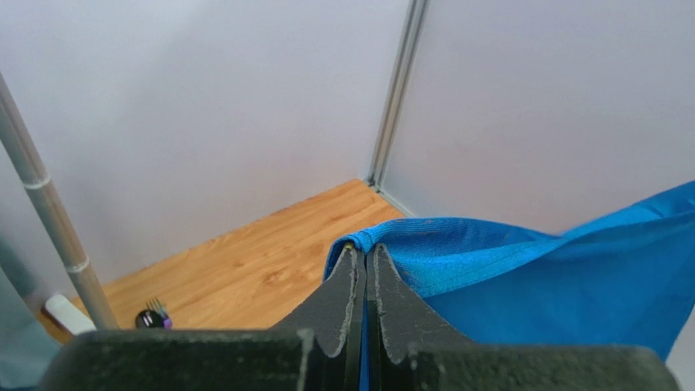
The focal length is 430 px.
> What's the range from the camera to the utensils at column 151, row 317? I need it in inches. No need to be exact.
about 28in
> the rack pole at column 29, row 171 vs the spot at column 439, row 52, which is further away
the spot at column 439, row 52
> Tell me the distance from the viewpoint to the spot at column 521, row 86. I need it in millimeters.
about 783mm
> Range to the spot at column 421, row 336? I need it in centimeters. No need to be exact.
about 7cm
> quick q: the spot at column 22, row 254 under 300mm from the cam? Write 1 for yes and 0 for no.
0
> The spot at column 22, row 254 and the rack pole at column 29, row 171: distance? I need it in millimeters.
about 230mm
